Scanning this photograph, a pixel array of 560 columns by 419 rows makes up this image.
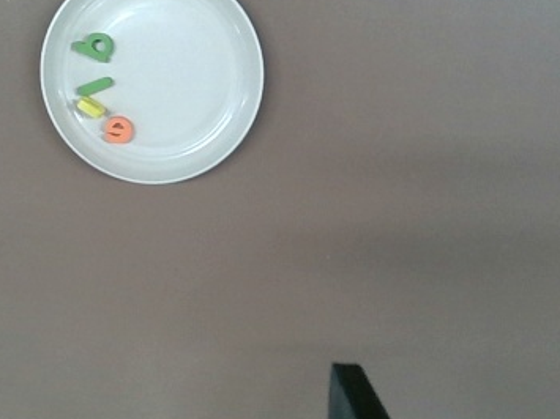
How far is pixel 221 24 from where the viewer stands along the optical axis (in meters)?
0.533

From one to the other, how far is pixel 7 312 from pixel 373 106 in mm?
421

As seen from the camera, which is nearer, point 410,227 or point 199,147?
point 199,147

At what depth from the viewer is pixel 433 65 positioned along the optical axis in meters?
0.580

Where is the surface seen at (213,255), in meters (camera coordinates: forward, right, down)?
(0.614, -0.067, 0.046)

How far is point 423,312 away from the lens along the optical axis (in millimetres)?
659

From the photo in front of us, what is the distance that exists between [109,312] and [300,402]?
225 mm

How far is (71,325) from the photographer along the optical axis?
24.44 inches

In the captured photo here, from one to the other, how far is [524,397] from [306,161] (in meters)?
0.354

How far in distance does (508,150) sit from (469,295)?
0.153 m

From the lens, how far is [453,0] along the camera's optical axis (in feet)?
1.849

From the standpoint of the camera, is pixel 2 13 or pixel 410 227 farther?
pixel 410 227

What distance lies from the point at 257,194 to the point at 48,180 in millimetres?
205

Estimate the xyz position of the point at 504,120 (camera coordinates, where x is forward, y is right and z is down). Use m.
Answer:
(0.605, 0.210, -0.086)

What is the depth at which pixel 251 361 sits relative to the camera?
2.150 ft

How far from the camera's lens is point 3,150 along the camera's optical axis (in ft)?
1.821

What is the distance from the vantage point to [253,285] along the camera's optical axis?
0.629 m

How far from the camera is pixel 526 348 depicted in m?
0.685

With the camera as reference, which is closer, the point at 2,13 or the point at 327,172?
the point at 2,13

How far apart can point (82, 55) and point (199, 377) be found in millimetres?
353

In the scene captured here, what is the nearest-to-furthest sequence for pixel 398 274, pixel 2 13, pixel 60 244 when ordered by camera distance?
pixel 2 13 → pixel 60 244 → pixel 398 274

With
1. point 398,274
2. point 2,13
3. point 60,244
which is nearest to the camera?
point 2,13

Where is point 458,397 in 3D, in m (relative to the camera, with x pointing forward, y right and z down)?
(0.696, 0.185, 0.198)
